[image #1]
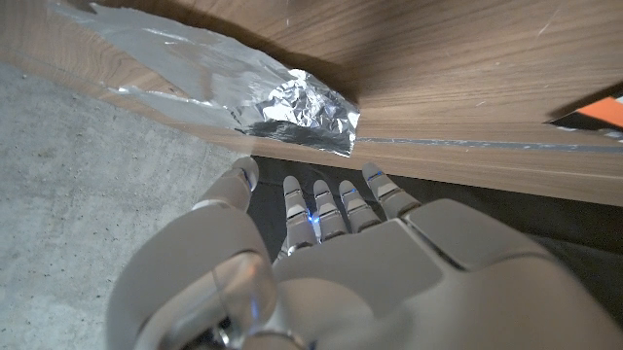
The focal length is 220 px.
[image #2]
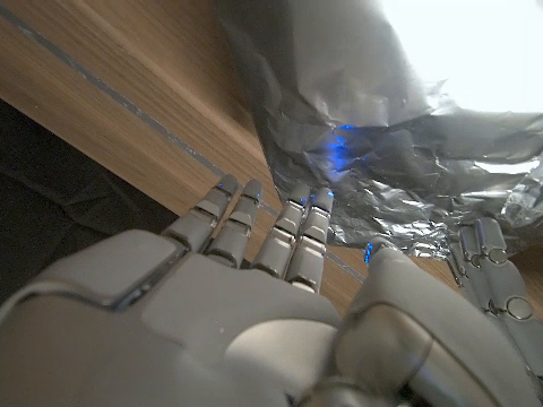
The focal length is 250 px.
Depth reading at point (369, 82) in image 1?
Around 214 mm.
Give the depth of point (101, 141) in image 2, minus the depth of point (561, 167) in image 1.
125 mm.
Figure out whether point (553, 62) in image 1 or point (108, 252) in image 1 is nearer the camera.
Point (553, 62) in image 1.
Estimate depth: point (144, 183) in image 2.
Around 467 mm.
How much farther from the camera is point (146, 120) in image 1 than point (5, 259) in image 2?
497 mm.
